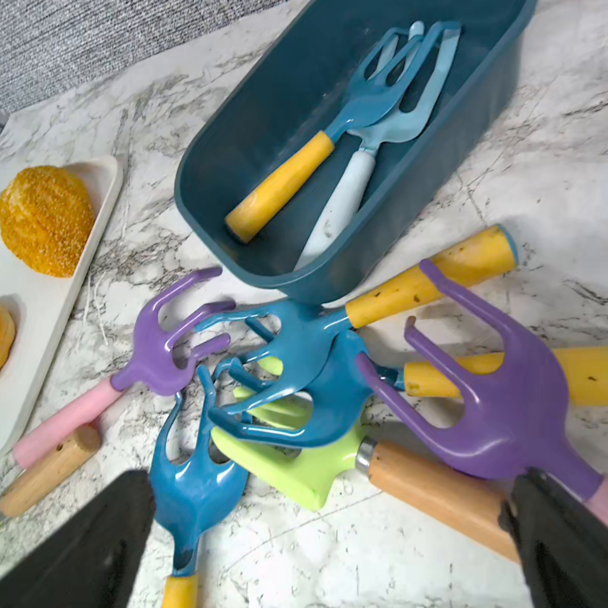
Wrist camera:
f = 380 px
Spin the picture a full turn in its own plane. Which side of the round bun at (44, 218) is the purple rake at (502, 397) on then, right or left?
right
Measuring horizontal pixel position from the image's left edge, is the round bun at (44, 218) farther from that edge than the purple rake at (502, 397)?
no
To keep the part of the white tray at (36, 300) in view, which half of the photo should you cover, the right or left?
right
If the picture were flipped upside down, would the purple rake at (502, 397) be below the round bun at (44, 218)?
no
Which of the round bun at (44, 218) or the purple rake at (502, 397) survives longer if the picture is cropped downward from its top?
the purple rake
